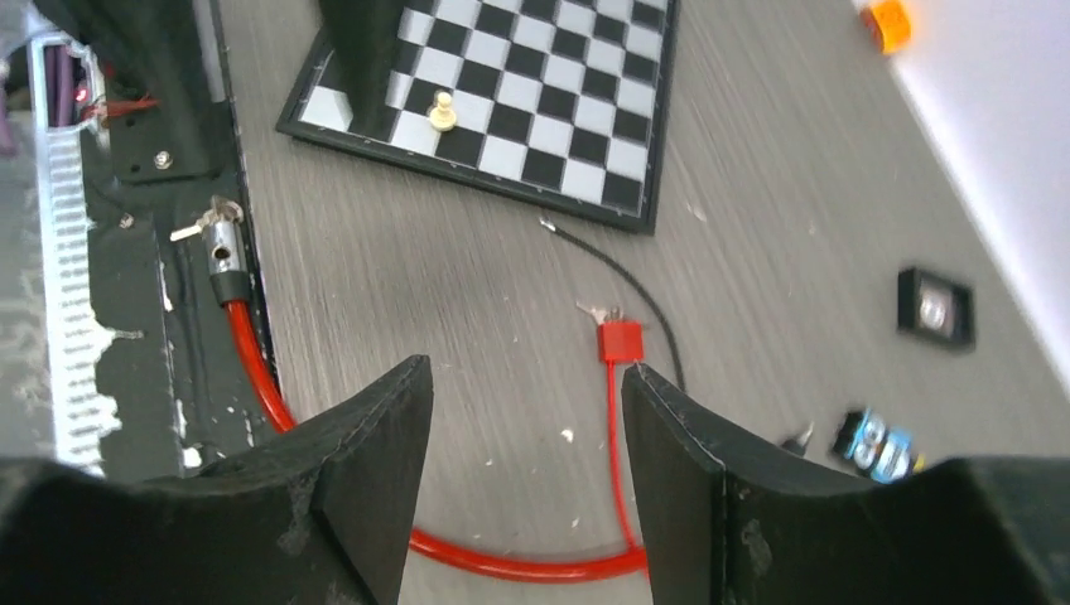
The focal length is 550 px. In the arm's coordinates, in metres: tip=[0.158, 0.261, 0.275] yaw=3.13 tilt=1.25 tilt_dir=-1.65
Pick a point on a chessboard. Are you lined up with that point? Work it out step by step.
Chessboard: pixel (552, 68)
Spot straight below the gripper: (458, 455)
Gap right in the picture ≈ 0.065 m
Gap up in the picture ≈ 0.342 m
Picture right, in the arm's axes = (cos(yaw), sin(yaw)) = (cos(3.13), sin(3.13)) = (-1.000, 0.012)
Picture up, in the arm's axes = (-sin(yaw), cos(yaw)) = (-0.012, -1.000)
Move = gap right · picture right + gap up · picture up = 0.065 · (-1.000, 0.012) + 0.342 · (-0.012, -1.000) = (-0.069, -0.341) m
Goal = tip + move = (0.158, 0.261) + (-0.069, -0.341) = (0.089, -0.080) m
Length of the move = √((-0.069)² + (-0.341)²) = 0.348 m
Lined up (within 0.02 m)? 0.348 ≥ 0.02, so no
